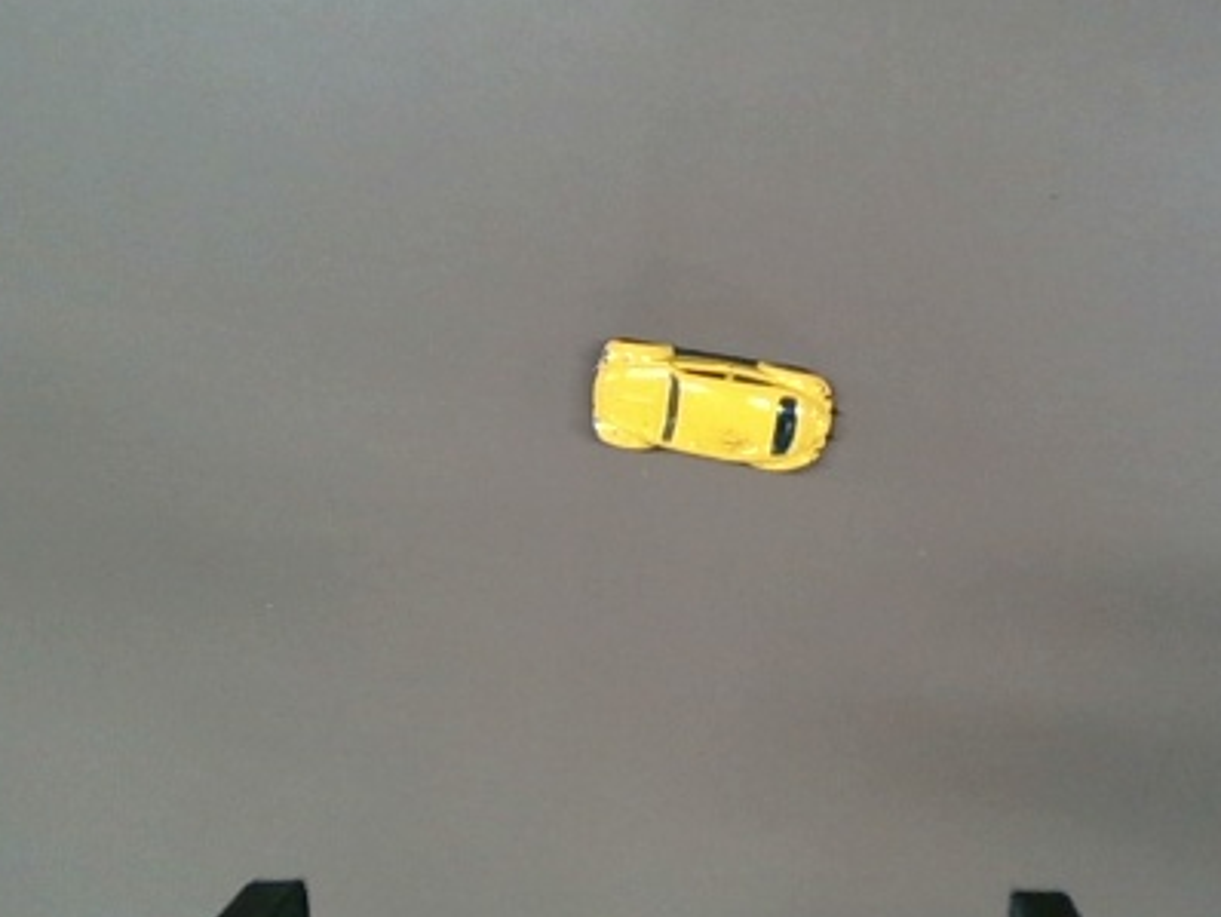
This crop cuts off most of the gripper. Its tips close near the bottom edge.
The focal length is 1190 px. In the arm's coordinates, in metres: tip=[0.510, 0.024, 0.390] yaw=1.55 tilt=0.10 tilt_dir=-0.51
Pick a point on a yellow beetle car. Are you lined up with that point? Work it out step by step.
Yellow beetle car: pixel (701, 403)
Spot straight below the gripper: (752, 452)
Offset right in the image ≈ -0.021 m
Offset up in the image ≈ 0.023 m
Image right, in the arm's axes = (cos(yaw), sin(yaw)) = (cos(1.55), sin(1.55)) = (0.021, 1.000)
Image up, in the arm's axes = (-sin(yaw), cos(yaw)) = (-1.000, 0.021)
Move = offset right * image right + offset up * image up = -0.021 * (0.021, 1.000) + 0.023 * (-1.000, 0.021) = (-0.023, -0.021) m
Goal = tip + move = (0.510, 0.024) + (-0.023, -0.021) = (0.487, 0.003) m
Distance to move = sqrt((-0.023)^2 + (-0.021)^2) = 0.031 m
Lined up (within 0.02 m)? 0.031 >= 0.02, so no
